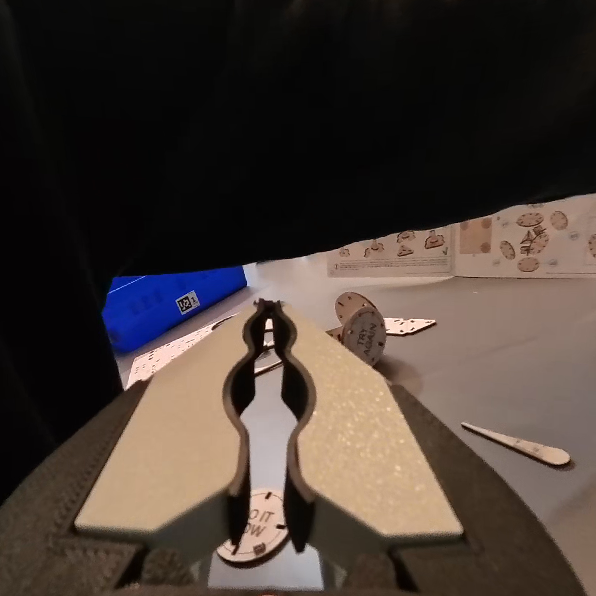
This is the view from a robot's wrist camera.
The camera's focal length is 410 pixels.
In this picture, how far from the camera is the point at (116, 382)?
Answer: 5.9 inches
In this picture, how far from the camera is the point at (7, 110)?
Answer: 4.5 inches
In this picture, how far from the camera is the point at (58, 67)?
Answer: 4.9 inches
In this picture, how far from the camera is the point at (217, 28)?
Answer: 5.7 inches
